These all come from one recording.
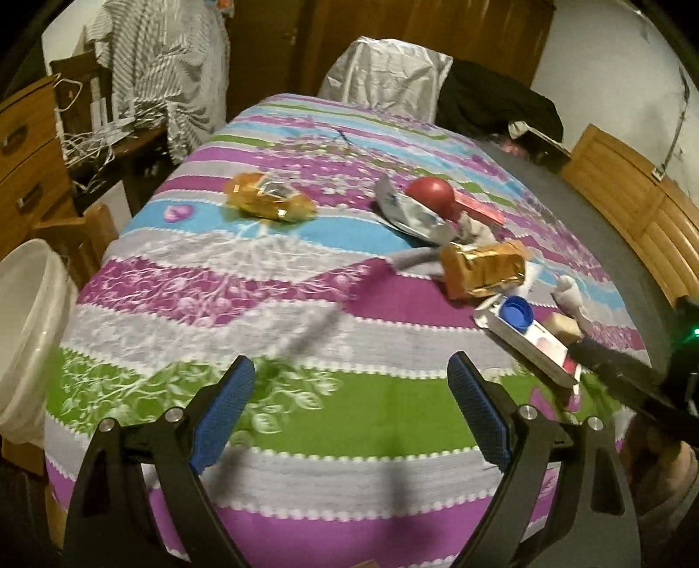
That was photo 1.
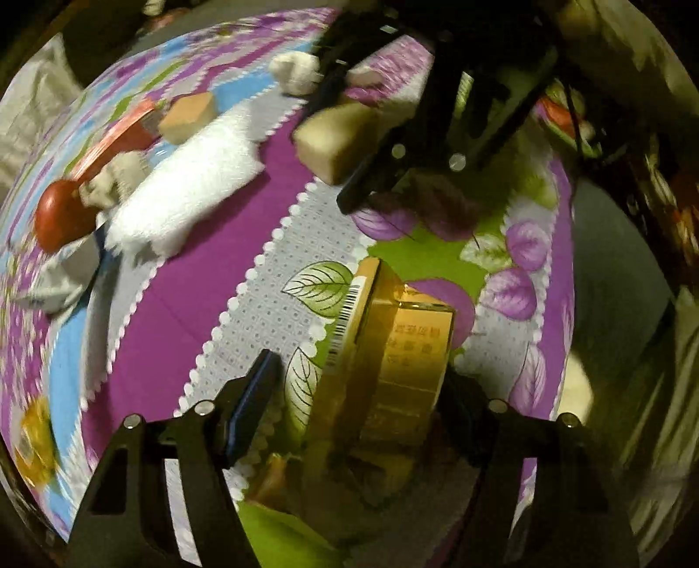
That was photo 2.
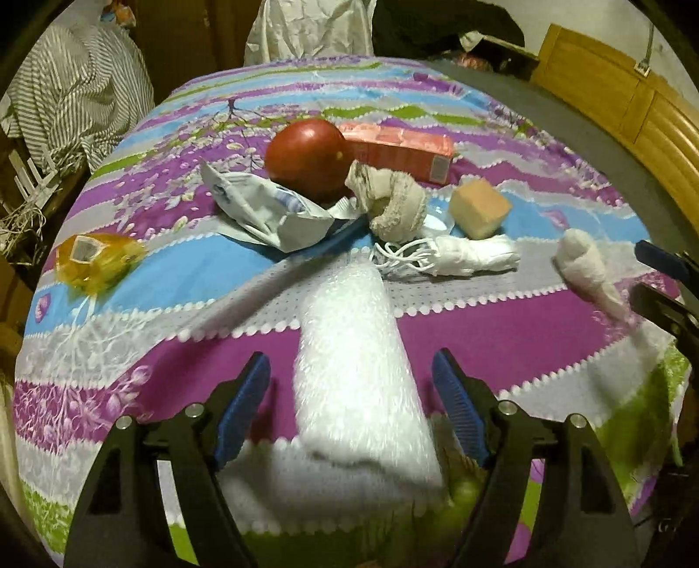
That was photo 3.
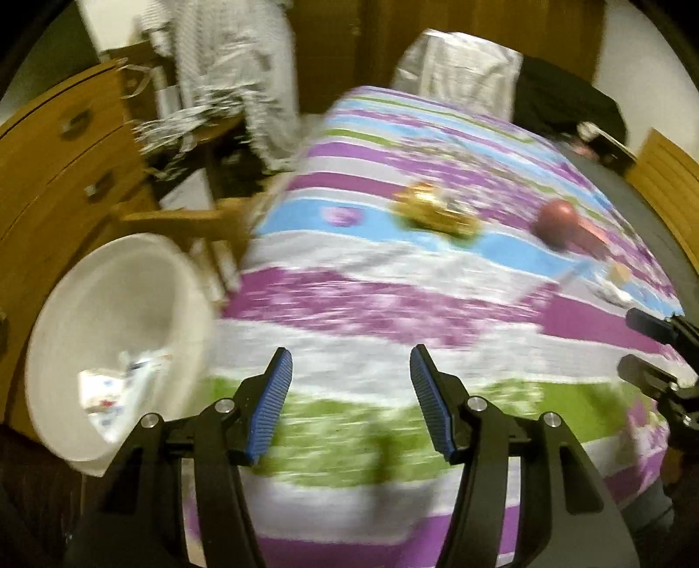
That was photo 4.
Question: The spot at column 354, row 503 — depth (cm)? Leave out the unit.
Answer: 11.5

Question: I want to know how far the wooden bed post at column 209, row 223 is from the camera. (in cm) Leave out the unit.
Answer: 25.8

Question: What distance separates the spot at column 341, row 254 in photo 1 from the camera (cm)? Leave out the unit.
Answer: 26.7

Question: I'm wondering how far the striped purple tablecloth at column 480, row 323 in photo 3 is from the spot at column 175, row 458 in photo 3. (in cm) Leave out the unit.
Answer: 16.5

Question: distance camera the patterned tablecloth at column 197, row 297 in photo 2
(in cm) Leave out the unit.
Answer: 12.7

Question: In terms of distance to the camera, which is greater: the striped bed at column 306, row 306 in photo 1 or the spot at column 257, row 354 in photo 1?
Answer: striped bed at column 306, row 306 in photo 1

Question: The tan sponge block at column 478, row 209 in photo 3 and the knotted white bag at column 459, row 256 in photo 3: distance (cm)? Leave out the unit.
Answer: 4.5

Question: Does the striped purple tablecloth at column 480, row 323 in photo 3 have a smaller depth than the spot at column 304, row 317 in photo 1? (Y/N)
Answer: Y.

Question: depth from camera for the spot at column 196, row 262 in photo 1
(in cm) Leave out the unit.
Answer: 21.2

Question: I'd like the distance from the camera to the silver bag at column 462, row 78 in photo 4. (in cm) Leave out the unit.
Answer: 104.1

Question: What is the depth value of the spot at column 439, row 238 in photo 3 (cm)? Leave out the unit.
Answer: 16.9

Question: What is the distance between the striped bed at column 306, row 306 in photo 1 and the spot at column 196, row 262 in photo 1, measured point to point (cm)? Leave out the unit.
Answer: 11.9

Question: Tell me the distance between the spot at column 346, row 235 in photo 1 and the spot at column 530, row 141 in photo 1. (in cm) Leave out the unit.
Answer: 167.4

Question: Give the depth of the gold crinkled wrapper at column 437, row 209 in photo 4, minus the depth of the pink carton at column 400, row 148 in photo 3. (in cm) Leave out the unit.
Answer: 3.9

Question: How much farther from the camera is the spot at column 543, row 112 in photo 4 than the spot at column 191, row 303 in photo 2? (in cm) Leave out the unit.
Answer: 96.1

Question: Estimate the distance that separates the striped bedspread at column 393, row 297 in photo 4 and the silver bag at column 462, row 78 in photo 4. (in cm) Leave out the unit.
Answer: 153.8

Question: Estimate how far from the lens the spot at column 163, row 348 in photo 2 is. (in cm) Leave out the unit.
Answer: 11.7

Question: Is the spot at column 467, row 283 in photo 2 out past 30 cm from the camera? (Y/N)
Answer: N.

